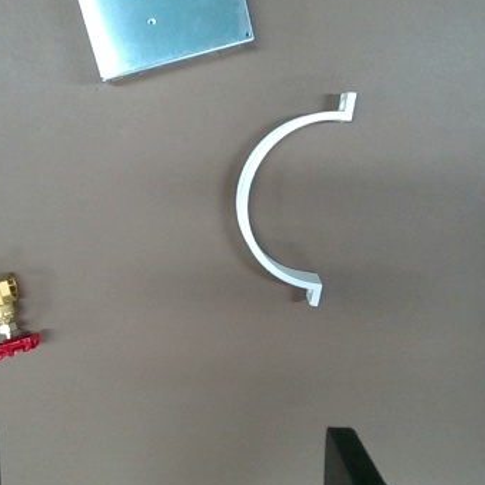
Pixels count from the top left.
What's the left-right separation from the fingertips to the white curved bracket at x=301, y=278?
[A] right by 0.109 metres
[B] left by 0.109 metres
[A]
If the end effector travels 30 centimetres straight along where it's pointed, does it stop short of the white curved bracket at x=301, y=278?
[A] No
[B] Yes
[B]
